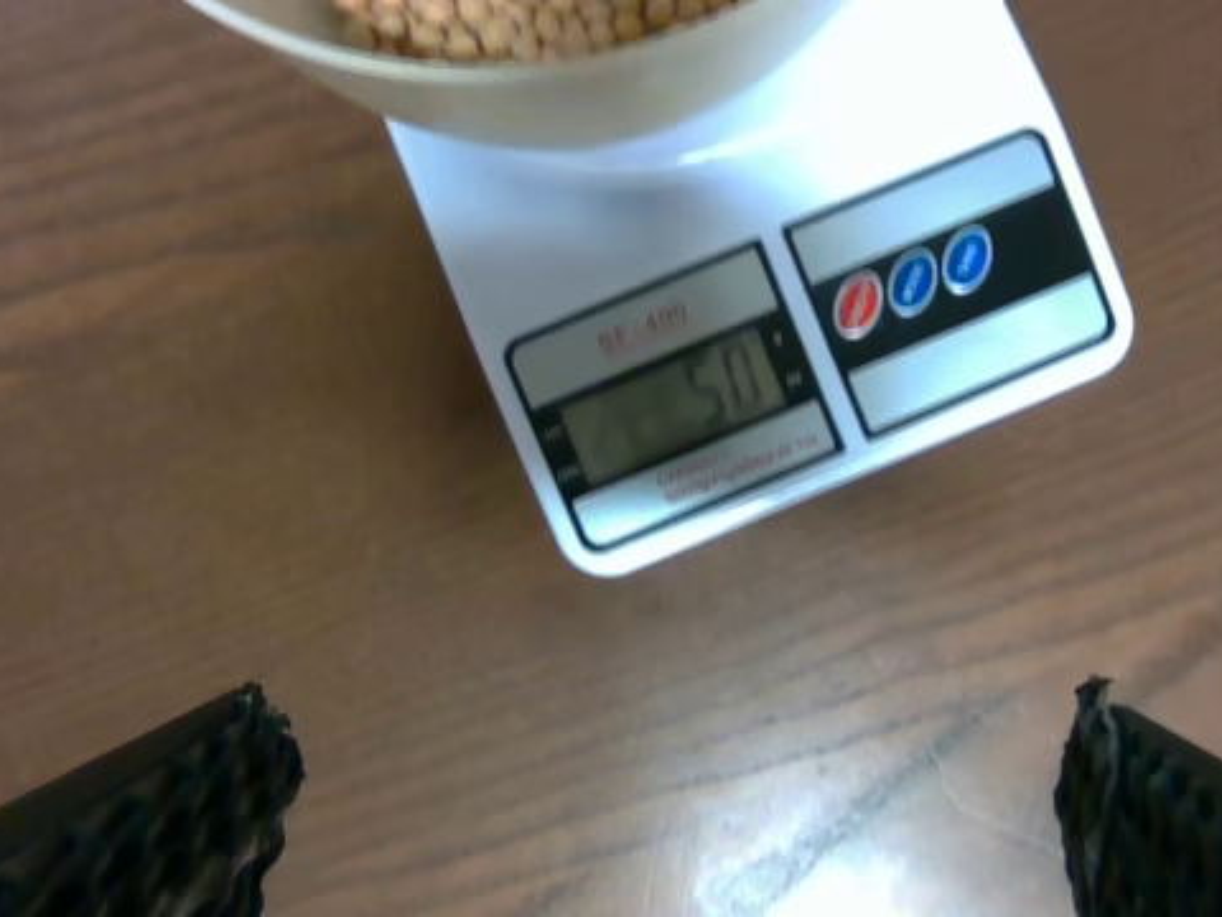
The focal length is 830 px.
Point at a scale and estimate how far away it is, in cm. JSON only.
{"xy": [782, 289], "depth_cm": 19.8}
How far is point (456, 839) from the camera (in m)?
0.210
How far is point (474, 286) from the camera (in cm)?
19.8
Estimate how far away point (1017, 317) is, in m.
0.199
